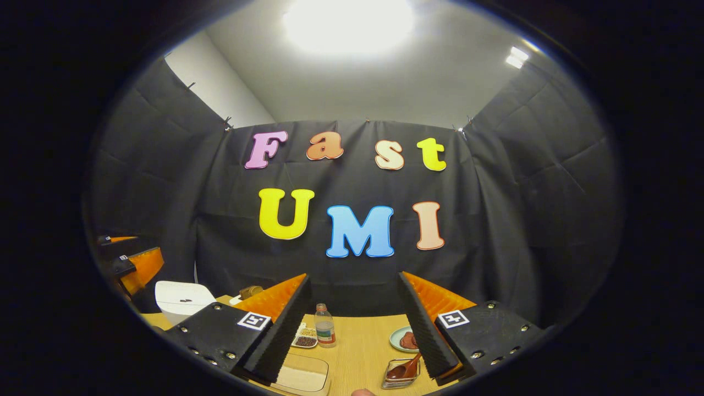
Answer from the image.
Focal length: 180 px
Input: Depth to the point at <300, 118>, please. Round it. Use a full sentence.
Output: From the lens, the point at <300, 118> is about 2.48 meters away.
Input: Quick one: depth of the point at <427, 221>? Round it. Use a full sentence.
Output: Along the camera's viewing axis, the point at <427, 221> is 0.91 meters out.
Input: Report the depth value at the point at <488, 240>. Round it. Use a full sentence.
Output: The range from the camera to the point at <488, 240> is 0.73 meters.
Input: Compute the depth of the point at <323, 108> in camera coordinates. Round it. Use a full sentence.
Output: The point at <323, 108> lies at roughly 2.25 meters from the camera.
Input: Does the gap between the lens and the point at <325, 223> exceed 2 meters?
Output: No
